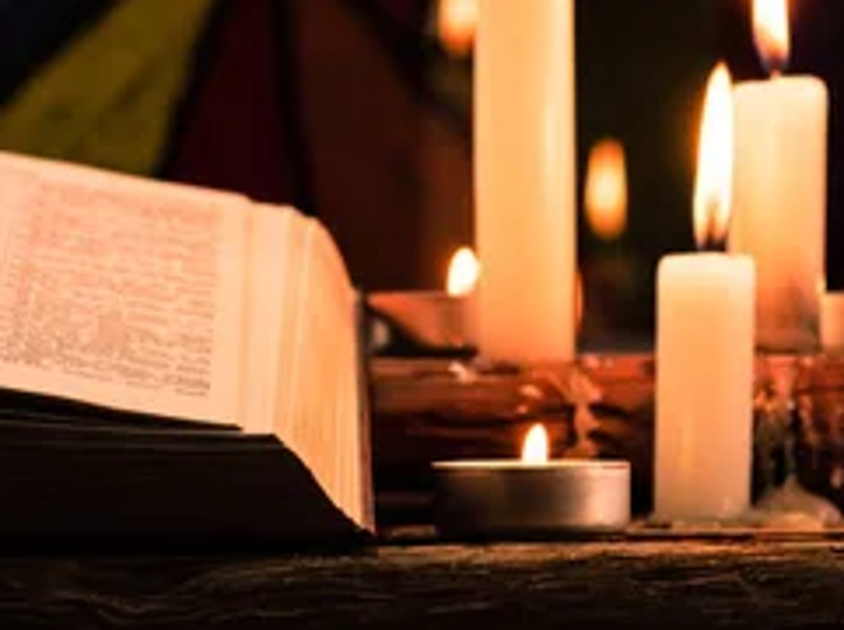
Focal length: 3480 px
The depth of the book page at (8, 281) is 69 cm.
Going straight from the lit candle at (527, 19) to the small votive candle at (530, 495) covers 11 cm.
The camera depth at the lit candle at (527, 19) is 76 cm.
Along the camera's viewing axis, the small votive candle at (530, 495) is 70 cm out.
From where the picture was taken, the point at (422, 71) is about 104 cm away.
Measured from the camera, the point at (64, 106) sits behind the point at (47, 453) by 38 cm.
The real-world distance between the point at (47, 453) and the point at (64, 106) is approximately 39 cm.
